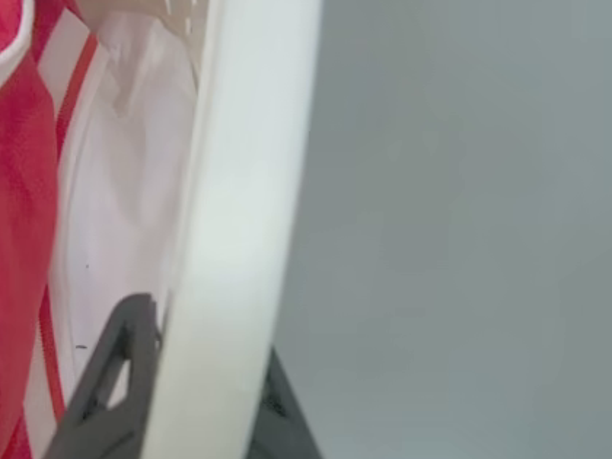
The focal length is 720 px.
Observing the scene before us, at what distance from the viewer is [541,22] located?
33.5cm

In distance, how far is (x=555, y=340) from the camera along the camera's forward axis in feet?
1.044

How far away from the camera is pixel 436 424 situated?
1.018 feet

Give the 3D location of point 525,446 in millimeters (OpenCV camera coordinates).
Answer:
(87, 88, 315)

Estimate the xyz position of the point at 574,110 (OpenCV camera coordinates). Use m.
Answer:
(0.114, -0.052, 0.329)

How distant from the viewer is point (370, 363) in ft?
1.009

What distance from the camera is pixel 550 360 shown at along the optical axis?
1.041 feet

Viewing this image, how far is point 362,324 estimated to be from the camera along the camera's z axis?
307 millimetres

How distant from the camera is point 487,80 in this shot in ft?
1.068

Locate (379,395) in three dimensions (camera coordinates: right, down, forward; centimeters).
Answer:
(2.9, 6.8, 30.7)

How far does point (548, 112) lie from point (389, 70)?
7.0cm

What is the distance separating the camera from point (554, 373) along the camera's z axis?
0.317 meters

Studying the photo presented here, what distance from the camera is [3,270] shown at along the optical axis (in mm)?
149
